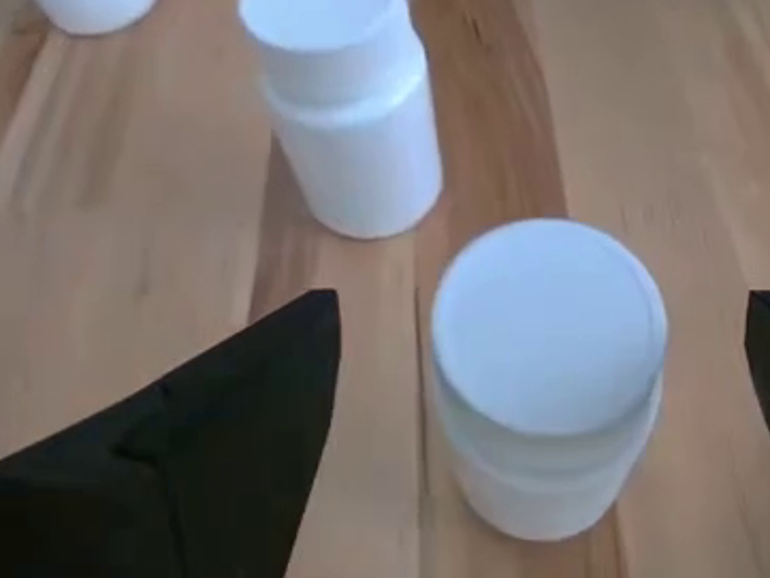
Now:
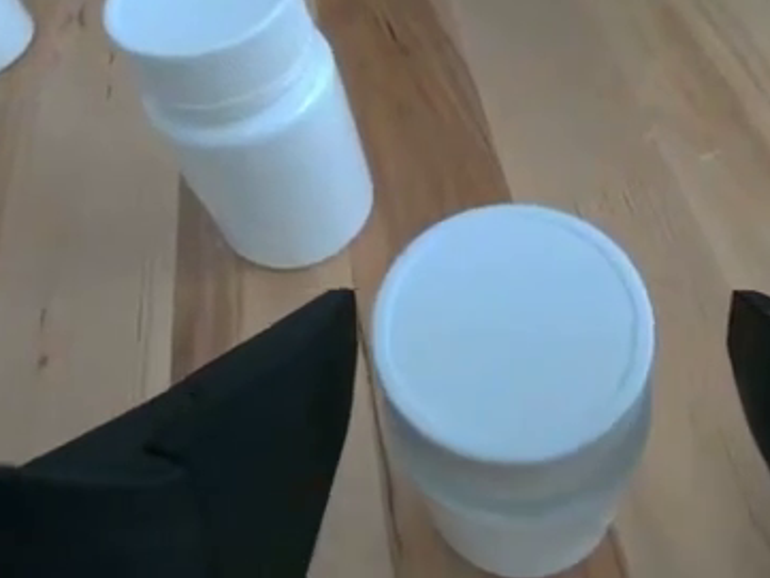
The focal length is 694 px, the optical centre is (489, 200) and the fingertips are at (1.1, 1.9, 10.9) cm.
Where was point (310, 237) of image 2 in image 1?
[382, 214]
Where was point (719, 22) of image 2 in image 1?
out of view
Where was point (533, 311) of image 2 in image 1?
[565, 312]
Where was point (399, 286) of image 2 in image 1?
[457, 280]
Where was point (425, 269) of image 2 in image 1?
[481, 267]
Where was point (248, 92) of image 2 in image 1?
[349, 84]
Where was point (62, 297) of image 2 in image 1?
[164, 234]
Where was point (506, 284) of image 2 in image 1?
[546, 287]
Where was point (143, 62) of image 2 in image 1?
[266, 48]
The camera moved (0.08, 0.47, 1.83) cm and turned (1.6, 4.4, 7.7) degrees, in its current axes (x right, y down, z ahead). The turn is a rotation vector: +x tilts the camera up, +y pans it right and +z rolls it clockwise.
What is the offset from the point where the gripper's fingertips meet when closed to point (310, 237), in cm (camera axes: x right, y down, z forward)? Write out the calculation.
In image 1: (382, 214)
Lens distortion: small
With the camera's turn undone = (382, 214) rotated by (-1.6, -4.4, -7.7) degrees = (331, 252)
Disparity in x = 331 - 310 = 21 px
Pixels from centre = 331 - 489 = -158 px
Depth = (focal length * move right - pixels from centre * move ahead) / disparity = (694 * 0.08 - (-158) * 1.83) / 21 = (55.52 - (-289.14)) / 21 = 344.66 / 21 = 16.4 cm
Right of the camera = (x - centre x) * depth / focal length = (310 - 489) * 16.4 / 694 = -4.2 cm
Down from the camera = (y - centre y) * depth / focal length = (237 - 200) * 16.4 / 694 = 0.9 cm
From the fingertips = (right, down, depth) - fingertips = (-4.2, 0.9, 16.4) - (1.1, 1.9, 10.9) = (-5.3, -1.0, 5.5) cm
Would the fingertips close on that exact spot? no
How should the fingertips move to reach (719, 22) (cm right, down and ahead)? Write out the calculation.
In image 1: out of view, so can't triangulate
Estimated depth ≈ 22.2 cm
Right of the camera = (x - centre x) * depth / focal length = (719 - 489) * 22.2 / 694 = 7.4 cm
Down from the camera = (y - centre y) * depth / focal length = (22 - 200) * 22.2 / 694 = -5.7 cm
From the fingertips = (right, down, depth) - fingertips = (7.4, -5.7, 22.2) - (1.1, 1.9, 10.9) = (6.3, -7.6, 11.3) cm
Would the fingertips close on that exact spot? no
